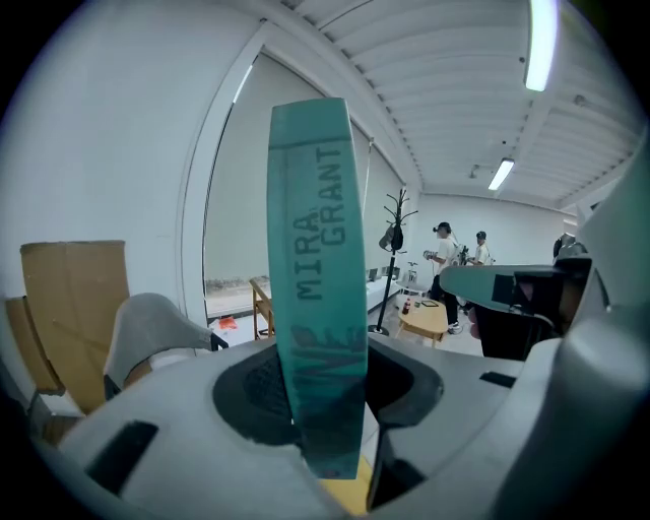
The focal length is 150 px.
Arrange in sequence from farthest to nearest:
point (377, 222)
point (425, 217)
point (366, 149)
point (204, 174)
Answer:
point (425, 217)
point (377, 222)
point (366, 149)
point (204, 174)

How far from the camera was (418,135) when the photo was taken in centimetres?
179.3

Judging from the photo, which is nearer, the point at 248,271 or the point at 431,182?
the point at 248,271

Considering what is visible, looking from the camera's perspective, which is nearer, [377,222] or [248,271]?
[248,271]

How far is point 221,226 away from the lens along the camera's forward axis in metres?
0.821

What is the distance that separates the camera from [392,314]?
2365 millimetres

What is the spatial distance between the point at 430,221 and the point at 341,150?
4642 mm

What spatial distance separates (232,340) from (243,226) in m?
0.732

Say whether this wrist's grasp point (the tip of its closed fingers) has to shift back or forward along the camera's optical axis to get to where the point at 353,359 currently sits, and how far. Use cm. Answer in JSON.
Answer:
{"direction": "back", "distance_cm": 3.7}

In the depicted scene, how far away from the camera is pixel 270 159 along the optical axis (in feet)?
0.236

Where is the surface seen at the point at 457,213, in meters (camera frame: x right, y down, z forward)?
(3.501, -1.252, 3.224)

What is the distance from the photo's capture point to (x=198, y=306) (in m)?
0.629

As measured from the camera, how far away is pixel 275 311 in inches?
2.86

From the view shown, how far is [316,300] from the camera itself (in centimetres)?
7.0

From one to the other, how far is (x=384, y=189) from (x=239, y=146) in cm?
223.7

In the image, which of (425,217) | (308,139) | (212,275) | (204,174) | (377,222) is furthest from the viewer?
(425,217)

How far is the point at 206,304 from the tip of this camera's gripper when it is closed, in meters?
1.202

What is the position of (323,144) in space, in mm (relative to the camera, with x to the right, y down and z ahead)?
(-1, -61, 69)

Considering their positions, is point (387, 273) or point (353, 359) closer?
point (353, 359)

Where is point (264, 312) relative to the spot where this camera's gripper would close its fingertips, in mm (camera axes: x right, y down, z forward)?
(-322, 215, 641)

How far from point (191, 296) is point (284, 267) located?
0.836 m

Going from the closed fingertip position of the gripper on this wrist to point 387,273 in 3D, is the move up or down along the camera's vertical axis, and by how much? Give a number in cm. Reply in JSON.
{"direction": "down", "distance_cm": 22.4}

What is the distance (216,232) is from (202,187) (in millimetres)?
309

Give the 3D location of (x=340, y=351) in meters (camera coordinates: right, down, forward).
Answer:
(0.008, 0.047, 0.073)

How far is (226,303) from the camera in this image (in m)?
1.037

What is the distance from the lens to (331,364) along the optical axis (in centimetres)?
7.4

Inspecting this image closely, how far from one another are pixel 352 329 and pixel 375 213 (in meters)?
2.408
